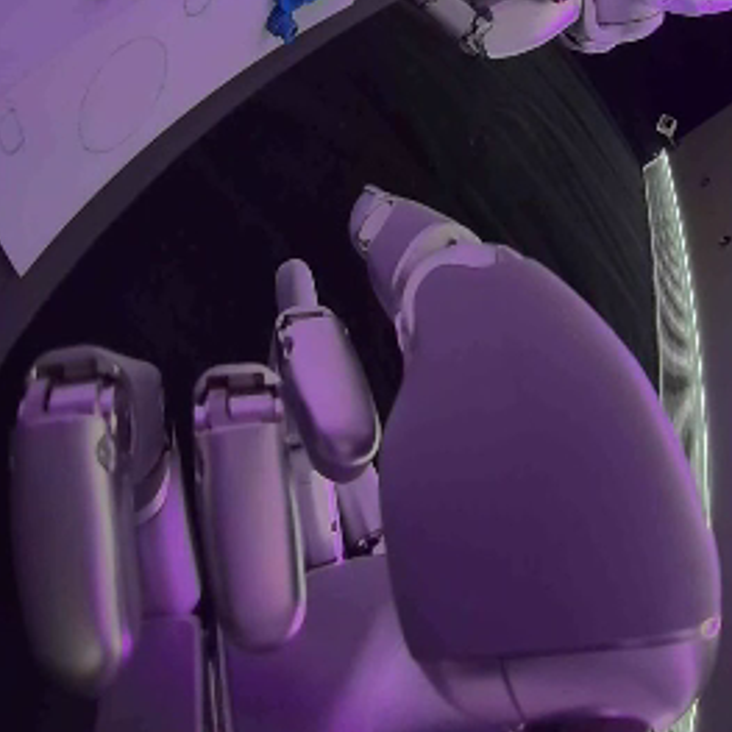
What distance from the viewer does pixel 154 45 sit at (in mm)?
196

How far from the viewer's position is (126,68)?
0.187m

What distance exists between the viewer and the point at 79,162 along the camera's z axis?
0.661 feet

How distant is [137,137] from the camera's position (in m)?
0.248

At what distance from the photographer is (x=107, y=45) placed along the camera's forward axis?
6.26 inches

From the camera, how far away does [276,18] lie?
28.0cm
